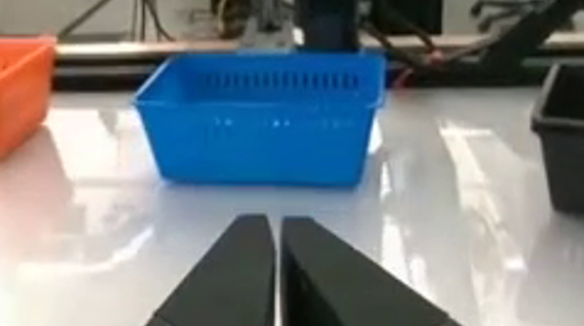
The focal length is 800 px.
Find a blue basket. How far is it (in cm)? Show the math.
Location: (258, 118)
Edges: (140, 116), (373, 121)
Size in pixels = sqrt((373 - 140)^2 + (121 - 116)^2) = 233 px
True size: about 16.2 cm
Distance from the camera = focal length * true size / size in pixels = 800 * 16.2 / 233 = 55.6 cm
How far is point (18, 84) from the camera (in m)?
0.662
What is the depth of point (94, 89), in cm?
84.2
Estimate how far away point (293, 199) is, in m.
0.552
